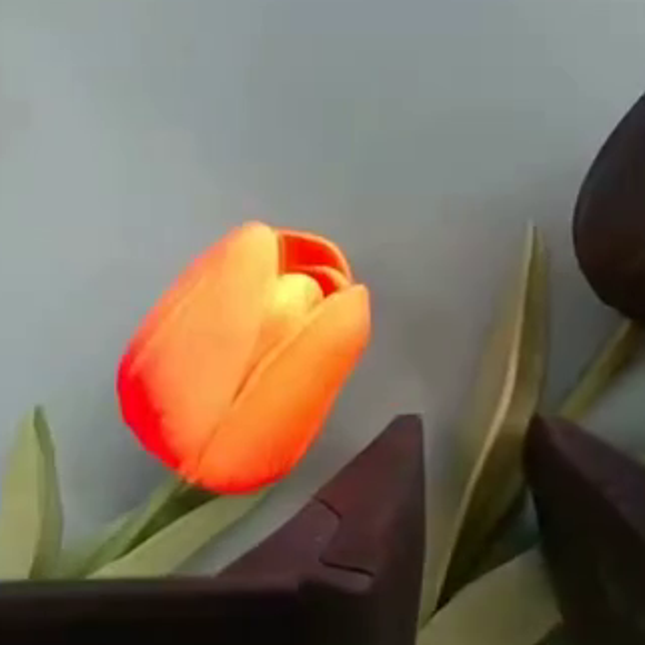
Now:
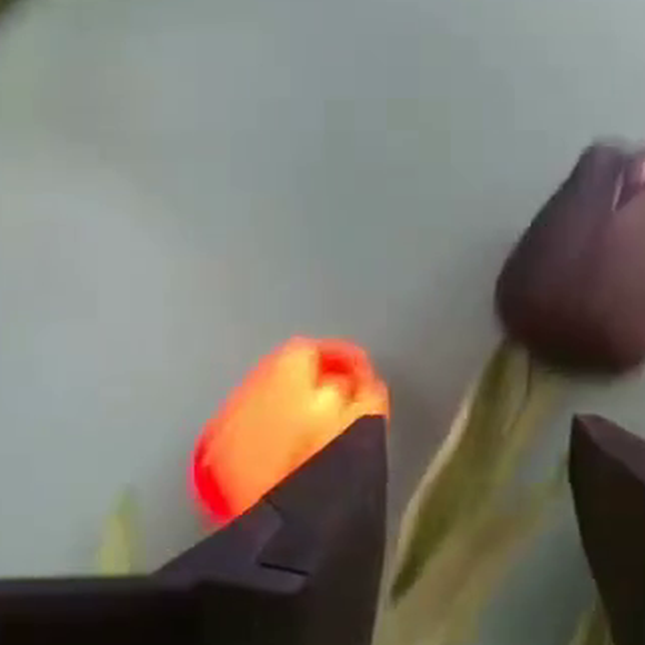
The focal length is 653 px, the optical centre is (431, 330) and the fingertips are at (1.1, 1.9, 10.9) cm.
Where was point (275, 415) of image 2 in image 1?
[226, 311]
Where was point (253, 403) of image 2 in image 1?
[197, 298]
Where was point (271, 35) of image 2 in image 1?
out of view
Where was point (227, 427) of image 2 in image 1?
[164, 324]
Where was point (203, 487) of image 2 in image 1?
[130, 399]
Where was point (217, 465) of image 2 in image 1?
[149, 371]
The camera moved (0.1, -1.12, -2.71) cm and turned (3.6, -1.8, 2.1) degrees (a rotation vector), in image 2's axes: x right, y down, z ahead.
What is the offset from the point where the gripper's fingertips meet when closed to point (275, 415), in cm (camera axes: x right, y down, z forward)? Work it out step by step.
Match in image 1: (226, 311)
Lens distortion: small
Corrected for the turn = (226, 311) rotated by (-3.6, 1.8, -2.1) degrees = (248, 359)
Shift in y = 359 - 415 = -56 px
Pixels from centre = 359 - 330 = 29 px
Depth = (focal length × move down - pixels from centre × move ahead) / shift = (653 × (-1.12) - 29 × (-2.71)) / (-56) = (-731.36 - (-78.59)) / (-56) = -652.77 / (-56) = 11.7 cm
Right of the camera = (x - centre x) × depth / focal length = (275 - 431) × 11.7 / 653 = -2.8 cm
Down from the camera = (y - centre y) × depth / focal length = (415 - 330) × 11.7 / 653 = 1.5 cm
Offset = (right, down, depth) - fingertips = (-2.8, 1.5, 11.7) - (1.1, 1.9, 10.9) = (-3.9, -0.4, 0.8) cm
Would closing now pinch that exact spot? maybe
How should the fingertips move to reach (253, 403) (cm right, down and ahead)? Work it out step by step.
Match in image 1: (197, 298)
Lens distortion: small
Corrected for the turn = (197, 298) rotated by (-3.6, 1.8, -2.1) degrees = (220, 347)
Shift in y = 347 - 403 = -56 px
Pixels from centre = 347 - 330 = 17 px
Depth = (focal length × move down - pixels from centre × move ahead) / shift = (653 × (-1.12) - 17 × (-2.71)) / (-56) = (-731.36 - (-46.07)) / (-56) = -685.29 / (-56) = 12.2 cm
Right of the camera = (x - centre x) × depth / focal length = (253 - 431) × 12.2 / 653 = -3.3 cm
Down from the camera = (y - centre y) × depth / focal length = (403 - 330) × 12.2 / 653 = 1.4 cm
Offset = (right, down, depth) - fingertips = (-3.3, 1.4, 12.2) - (1.1, 1.9, 10.9) = (-4.4, -0.5, 1.3) cm
Would closing now pinch that exact spot? maybe
